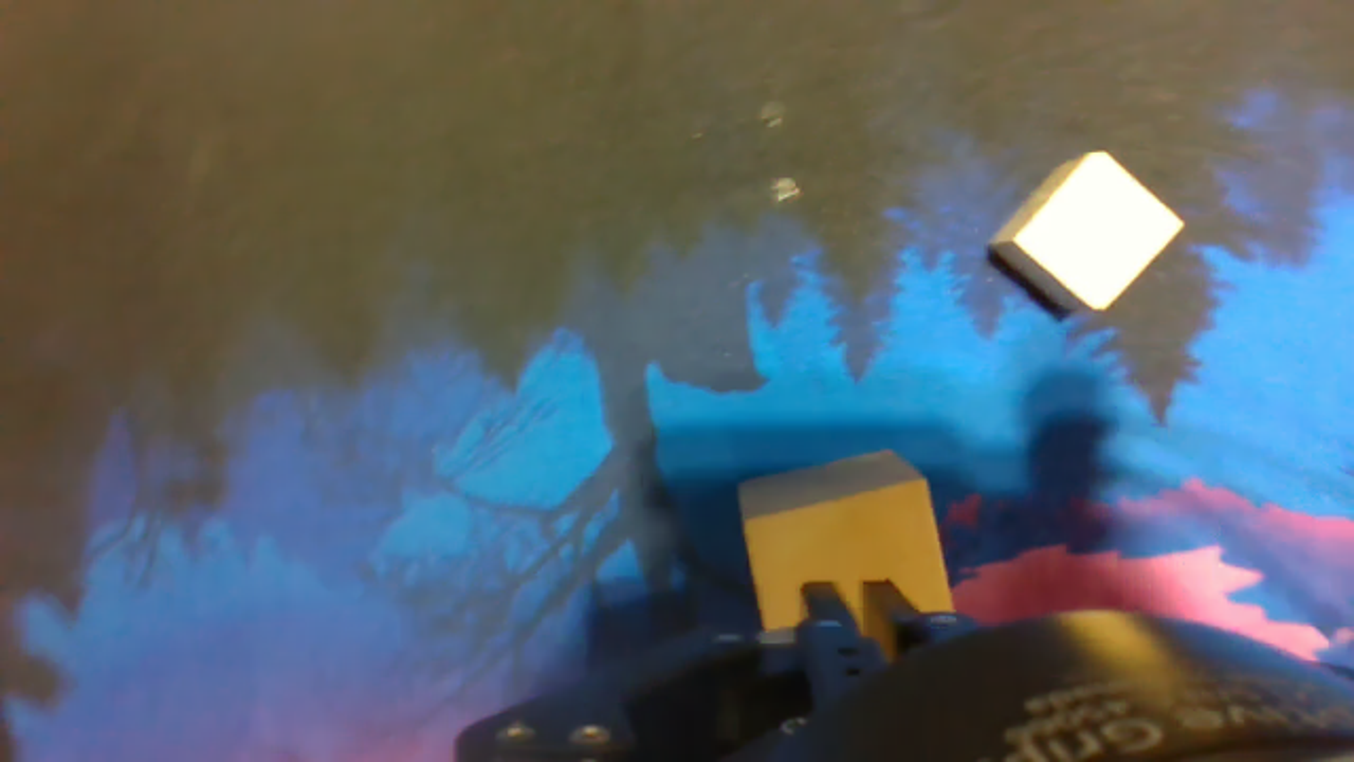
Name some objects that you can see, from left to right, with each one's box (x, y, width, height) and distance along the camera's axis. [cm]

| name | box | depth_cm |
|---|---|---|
| wooden cube | [738, 453, 214, 176] | 24.2 |
| wooden cube | [990, 152, 193, 159] | 25.2 |

